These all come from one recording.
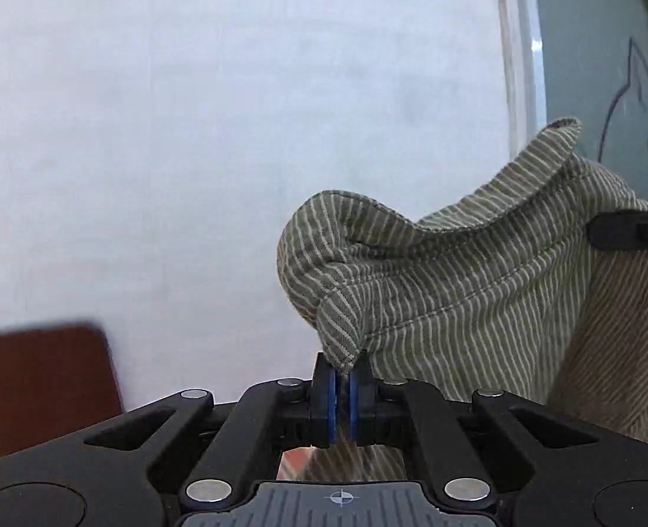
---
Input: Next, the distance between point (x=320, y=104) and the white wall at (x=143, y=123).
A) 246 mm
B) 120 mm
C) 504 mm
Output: A
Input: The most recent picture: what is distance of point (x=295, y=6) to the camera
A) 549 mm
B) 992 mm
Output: A
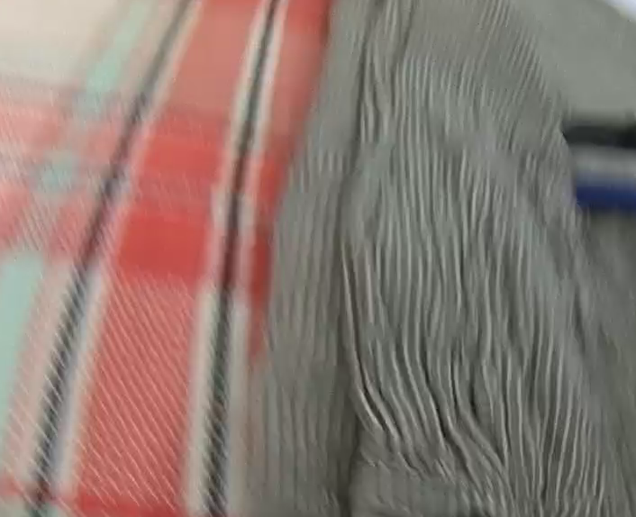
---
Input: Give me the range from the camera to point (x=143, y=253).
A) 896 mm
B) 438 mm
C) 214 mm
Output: C
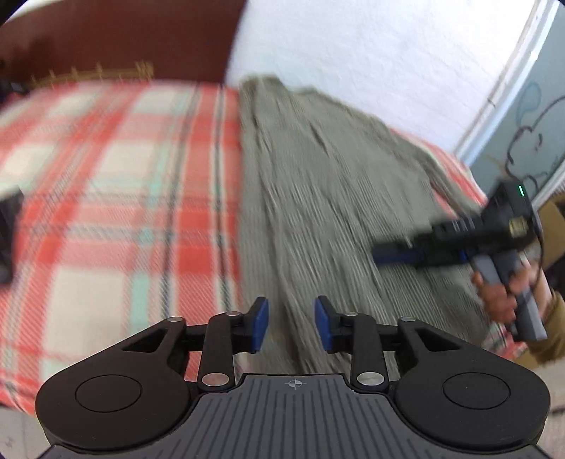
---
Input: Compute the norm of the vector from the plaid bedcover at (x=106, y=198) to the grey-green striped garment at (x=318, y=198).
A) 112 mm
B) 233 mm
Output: B
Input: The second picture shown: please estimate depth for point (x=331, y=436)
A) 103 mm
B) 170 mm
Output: B
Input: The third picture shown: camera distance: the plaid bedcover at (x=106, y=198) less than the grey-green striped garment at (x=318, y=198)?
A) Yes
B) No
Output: A
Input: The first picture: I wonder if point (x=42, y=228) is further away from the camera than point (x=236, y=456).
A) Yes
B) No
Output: A
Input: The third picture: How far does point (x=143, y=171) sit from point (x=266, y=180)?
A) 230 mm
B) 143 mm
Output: B
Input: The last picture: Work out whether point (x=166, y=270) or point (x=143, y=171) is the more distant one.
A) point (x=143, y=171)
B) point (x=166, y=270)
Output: A
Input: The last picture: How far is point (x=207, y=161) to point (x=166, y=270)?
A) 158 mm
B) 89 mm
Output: A
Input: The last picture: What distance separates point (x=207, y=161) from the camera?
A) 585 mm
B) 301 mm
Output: B
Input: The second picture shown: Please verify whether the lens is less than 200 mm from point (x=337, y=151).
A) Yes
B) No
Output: B
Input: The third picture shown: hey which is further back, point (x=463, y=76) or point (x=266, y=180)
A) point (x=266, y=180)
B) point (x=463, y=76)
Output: B
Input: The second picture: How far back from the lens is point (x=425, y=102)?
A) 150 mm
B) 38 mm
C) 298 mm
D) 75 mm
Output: C
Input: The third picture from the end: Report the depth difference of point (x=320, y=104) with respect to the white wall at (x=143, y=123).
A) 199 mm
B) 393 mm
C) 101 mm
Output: C
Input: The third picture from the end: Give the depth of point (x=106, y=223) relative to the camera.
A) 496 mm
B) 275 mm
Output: A
